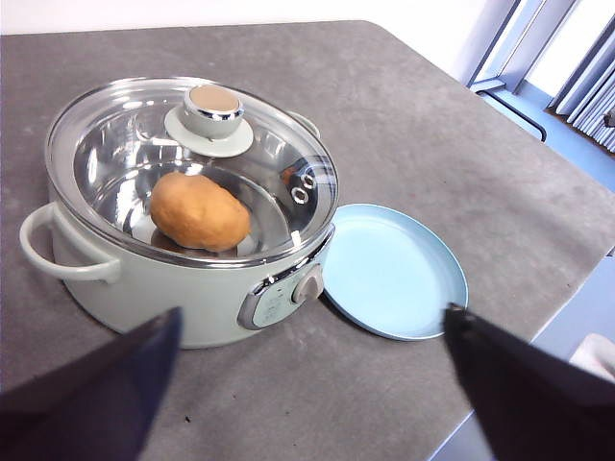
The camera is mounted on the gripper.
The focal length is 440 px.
If air were blown at the lid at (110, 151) from the photo's middle outward, which way would the lid be pushed, left or right? left
Is the strip of image to the left of the orange-brown potato narrower than the strip to its right? yes
Tapping the orange-brown potato on its left edge sends it which way, toward the centre or away from the centre of the image? toward the centre
